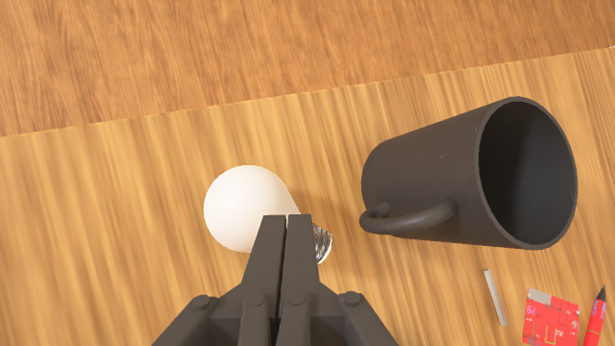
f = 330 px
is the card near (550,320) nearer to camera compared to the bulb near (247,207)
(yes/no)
No.

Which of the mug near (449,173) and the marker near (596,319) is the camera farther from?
marker

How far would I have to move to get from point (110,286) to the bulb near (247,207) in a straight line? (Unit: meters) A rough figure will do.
0.10

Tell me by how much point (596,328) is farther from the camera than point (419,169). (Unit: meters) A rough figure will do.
0.15

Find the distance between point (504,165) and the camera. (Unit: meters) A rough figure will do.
0.25

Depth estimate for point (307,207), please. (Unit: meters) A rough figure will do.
0.25

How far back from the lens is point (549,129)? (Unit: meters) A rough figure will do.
0.21

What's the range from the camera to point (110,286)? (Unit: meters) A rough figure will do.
0.20

